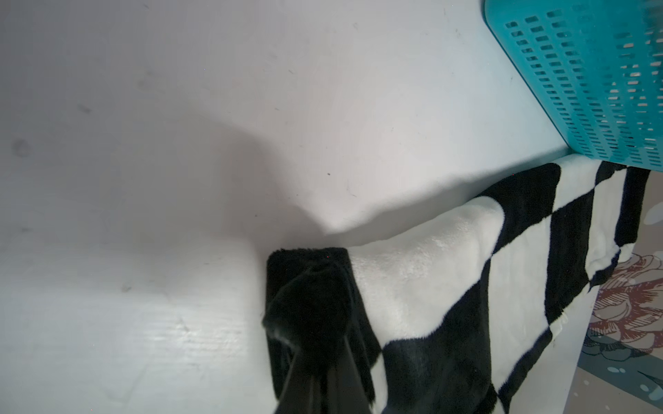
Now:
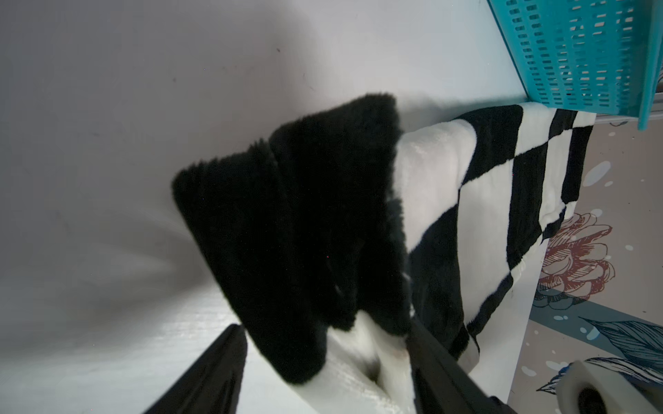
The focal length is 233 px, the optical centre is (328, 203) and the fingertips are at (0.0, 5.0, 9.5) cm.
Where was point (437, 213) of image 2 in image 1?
[459, 293]
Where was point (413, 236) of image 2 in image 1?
[433, 321]
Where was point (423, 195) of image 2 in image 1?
[443, 282]
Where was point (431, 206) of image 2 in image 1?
[452, 289]
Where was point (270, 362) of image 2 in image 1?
out of view
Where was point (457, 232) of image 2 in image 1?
[488, 297]
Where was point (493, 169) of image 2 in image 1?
[527, 230]
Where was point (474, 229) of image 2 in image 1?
[507, 290]
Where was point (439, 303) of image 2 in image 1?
[465, 369]
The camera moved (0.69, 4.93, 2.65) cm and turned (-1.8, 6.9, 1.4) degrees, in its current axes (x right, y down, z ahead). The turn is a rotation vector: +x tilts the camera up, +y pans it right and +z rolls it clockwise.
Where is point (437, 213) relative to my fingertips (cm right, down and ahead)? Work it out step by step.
Match in image 1: (459, 293)
Lens distortion: small, but non-square pixels can throw off triangulation
Depth by eye ≈ 16.7 cm
Right of the camera = (x - centre x) * depth / focal length = (437 - 328) * 16.7 / 233 = 7.8 cm
Down from the camera = (y - centre y) * depth / focal length = (213 - 203) * 16.7 / 233 = 0.7 cm
Offset = (right, down, depth) - fingertips = (7.8, 0.7, 16.7) - (0.0, 5.0, 9.5) = (7.8, -4.3, 7.2) cm
Between the fingers? no
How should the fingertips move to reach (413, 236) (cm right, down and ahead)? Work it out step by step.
Match in image 1: (433, 321)
Lens distortion: small, but non-square pixels can throw off triangulation
Depth by eye ≈ 15.1 cm
Right of the camera = (x - centre x) * depth / focal length = (413 - 328) * 15.1 / 233 = 5.5 cm
Down from the camera = (y - centre y) * depth / focal length = (236 - 203) * 15.1 / 233 = 2.1 cm
Offset = (right, down, depth) - fingertips = (5.5, 2.1, 15.1) - (0.0, 5.0, 9.5) = (5.5, -2.9, 5.6) cm
Between the fingers? no
